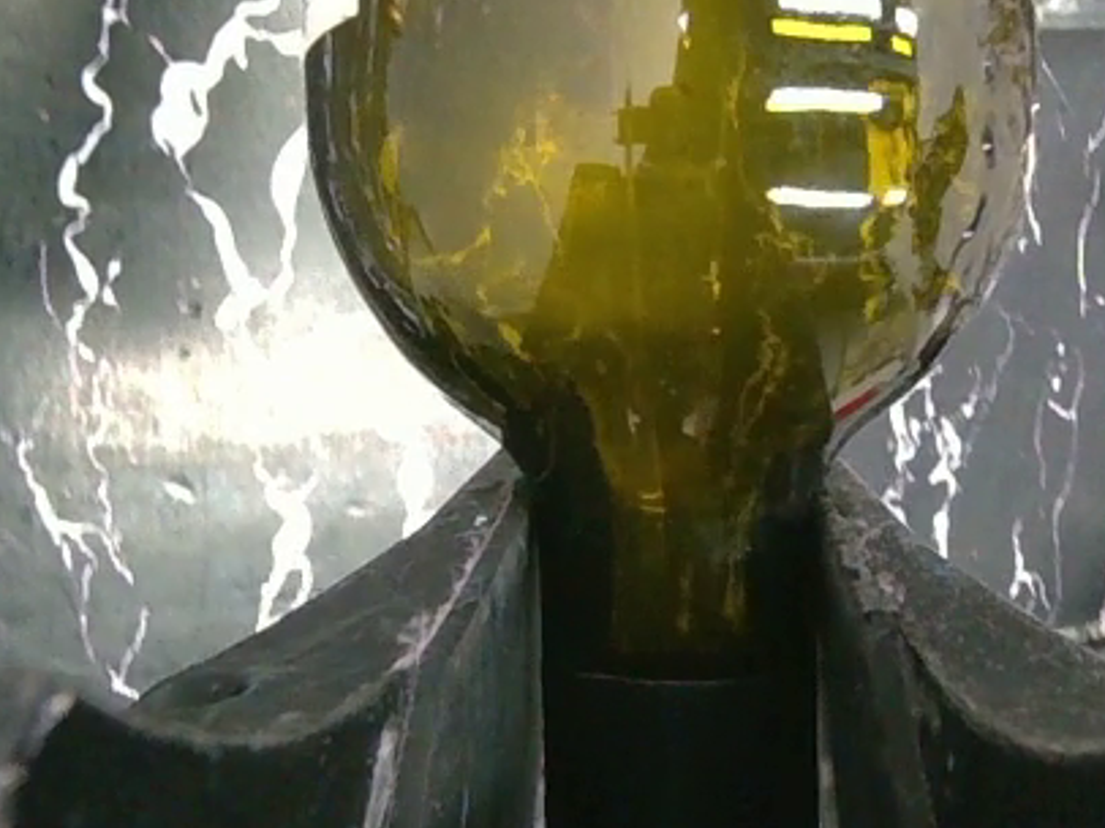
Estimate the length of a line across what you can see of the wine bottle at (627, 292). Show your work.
Actual span ≈ 5.7 cm
Endpoints: (363, 292), (978, 292)
Apparent span = 978 − 363 = 615 px
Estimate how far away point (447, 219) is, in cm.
9.9
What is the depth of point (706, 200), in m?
0.095
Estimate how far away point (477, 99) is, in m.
0.096
